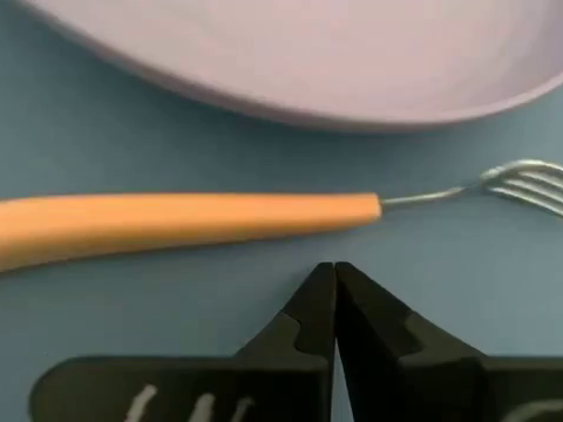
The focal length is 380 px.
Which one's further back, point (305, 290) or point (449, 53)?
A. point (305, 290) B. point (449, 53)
B
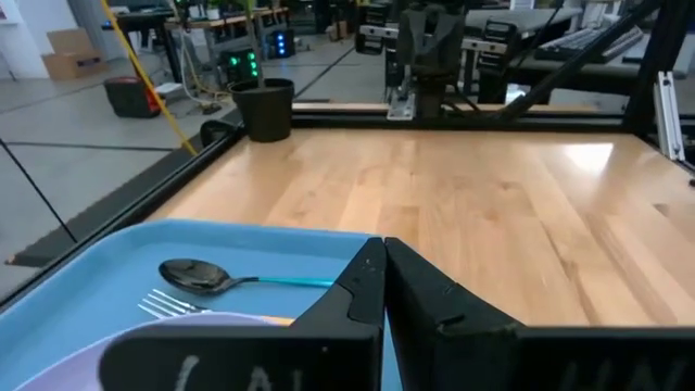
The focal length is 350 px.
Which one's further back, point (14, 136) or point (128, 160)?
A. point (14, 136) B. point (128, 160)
A
